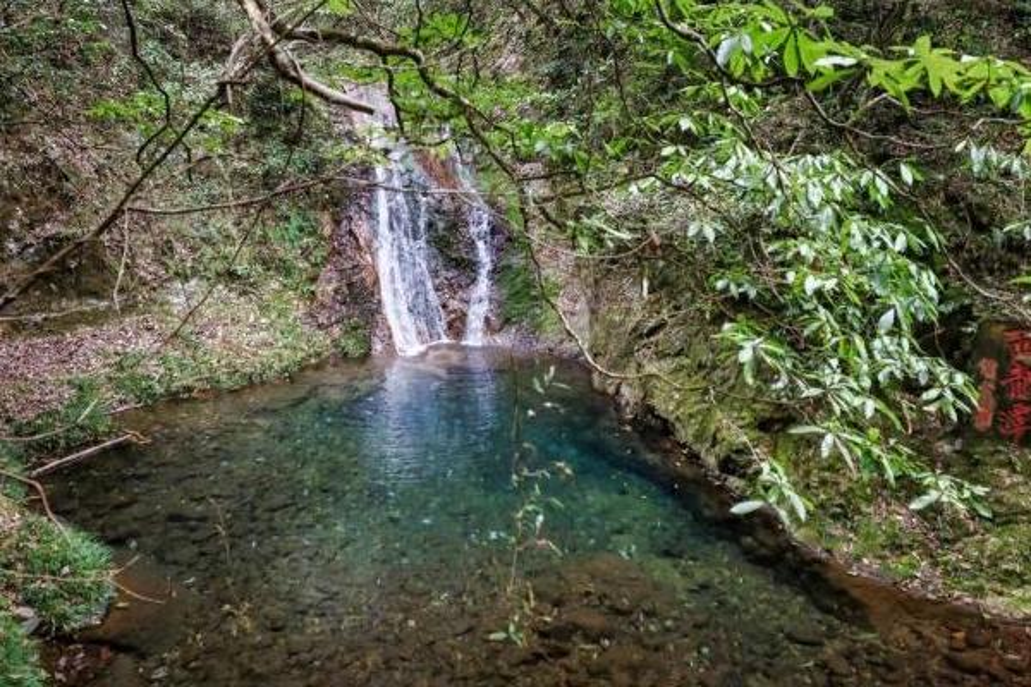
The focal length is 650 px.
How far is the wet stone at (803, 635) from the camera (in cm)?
476.2
